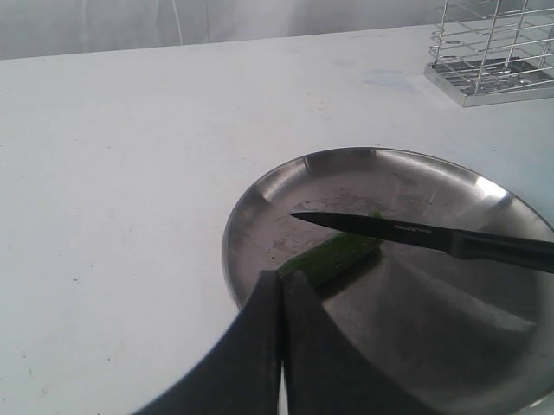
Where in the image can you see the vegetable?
<333, 254>
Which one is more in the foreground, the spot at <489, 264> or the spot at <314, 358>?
spot at <314, 358>
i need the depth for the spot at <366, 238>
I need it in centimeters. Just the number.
31.6
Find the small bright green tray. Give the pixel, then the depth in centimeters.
no small bright green tray visible
